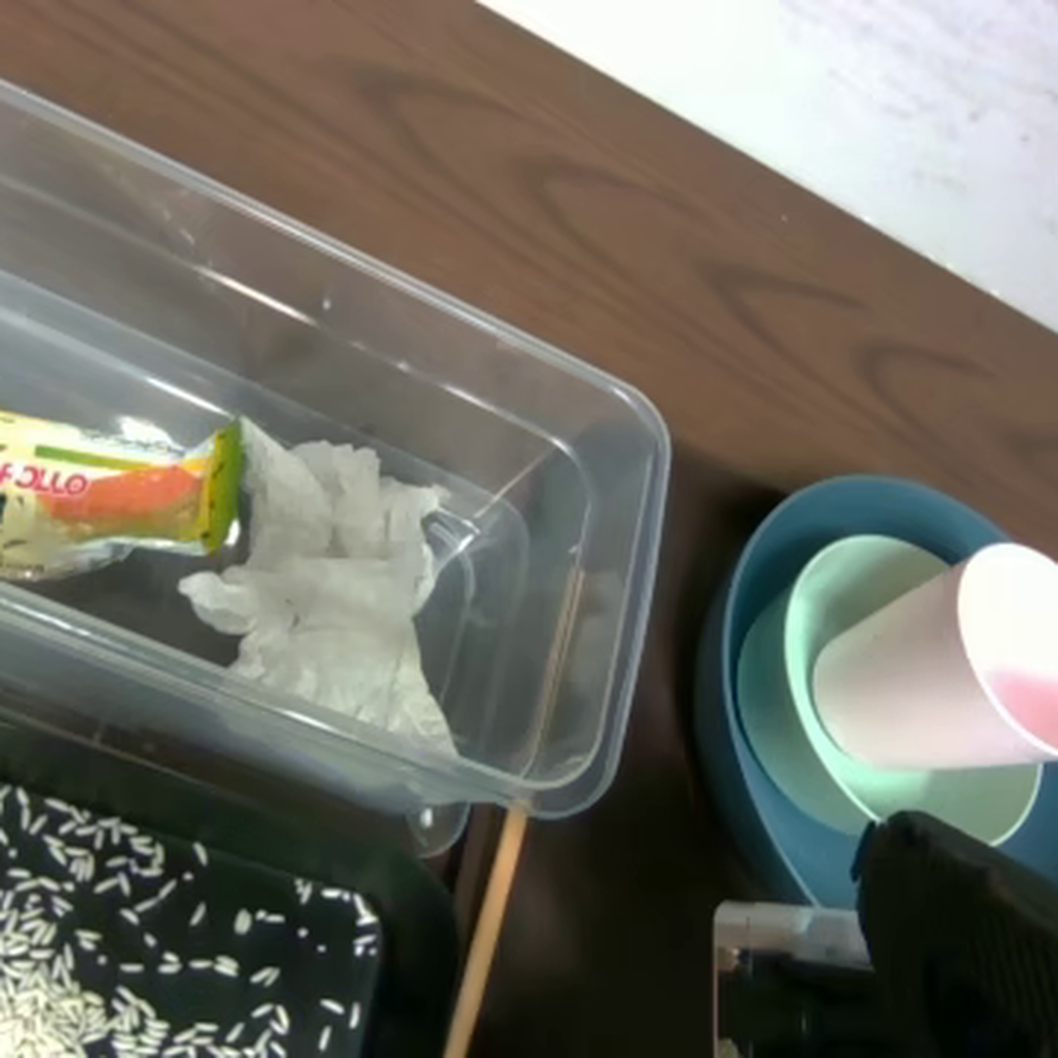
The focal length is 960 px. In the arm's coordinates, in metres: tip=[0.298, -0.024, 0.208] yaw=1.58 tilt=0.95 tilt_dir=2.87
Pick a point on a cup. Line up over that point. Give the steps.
Cup: at (974, 680)
Where the gripper would land: (134, 936)
Gap right in the picture ≈ 0.242 m
Gap up in the picture ≈ 0.078 m
Picture right, in the arm's axes = (cos(yaw), sin(yaw)) = (cos(1.58), sin(1.58)) = (-0.009, 1.000)
Picture up, in the arm's axes = (-sin(yaw), cos(yaw)) = (-1.000, -0.009)
Move = gap right × picture right + gap up × picture up = 0.242 × (-0.009, 1.000) + 0.078 × (-1.000, -0.009) = (-0.080, 0.241) m
Target = tip + move = (0.298, -0.024) + (-0.080, 0.241) = (0.218, 0.217) m
Distance to move = √((-0.080)² + 0.241²) = 0.254 m
Already lined up (within 0.02 m)? 0.254 ≥ 0.02, so no
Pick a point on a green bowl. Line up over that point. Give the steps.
Green bowl: at (868, 568)
Where the gripper would land: (134, 936)
Gap right in the picture ≈ 0.254 m
Gap up in the picture ≈ 0.136 m
Picture right, in the arm's axes = (cos(yaw), sin(yaw)) = (cos(1.58), sin(1.58)) = (-0.009, 1.000)
Picture up, in the arm's axes = (-sin(yaw), cos(yaw)) = (-1.000, -0.009)
Move = gap right × picture right + gap up × picture up = 0.254 × (-0.009, 1.000) + 0.136 × (-1.000, -0.009) = (-0.138, 0.253) m
Target = tip + move = (0.298, -0.024) + (-0.138, 0.253) = (0.160, 0.229) m
Distance to move = √((-0.138)² + 0.253²) = 0.288 m
Already lined up (within 0.02 m)? 0.288 ≥ 0.02, so no
